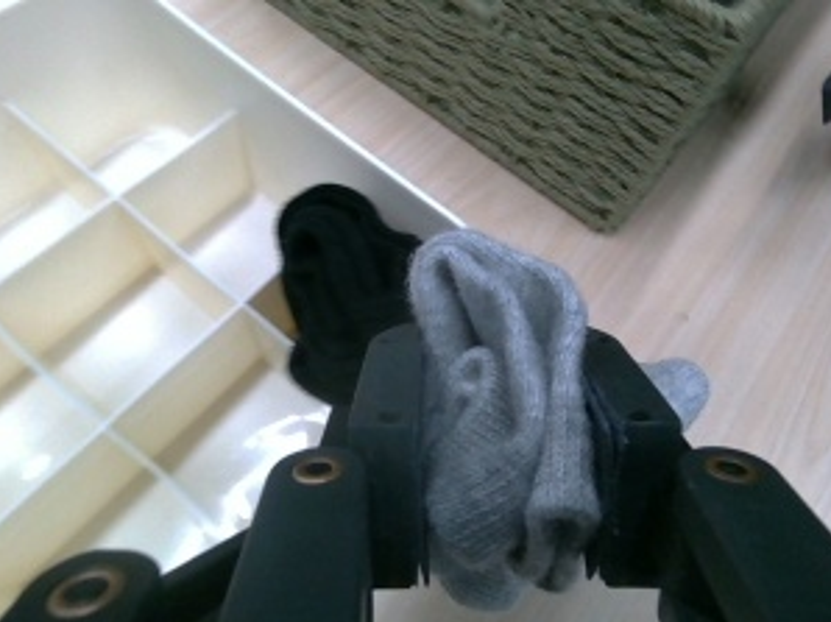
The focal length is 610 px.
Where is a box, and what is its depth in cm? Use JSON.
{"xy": [85, 444], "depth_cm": 18.0}
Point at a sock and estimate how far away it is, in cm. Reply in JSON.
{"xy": [344, 255], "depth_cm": 17.3}
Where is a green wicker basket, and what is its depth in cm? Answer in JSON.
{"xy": [578, 85], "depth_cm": 24.3}
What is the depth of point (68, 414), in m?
0.228
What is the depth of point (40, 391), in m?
0.229
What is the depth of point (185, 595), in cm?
6.3
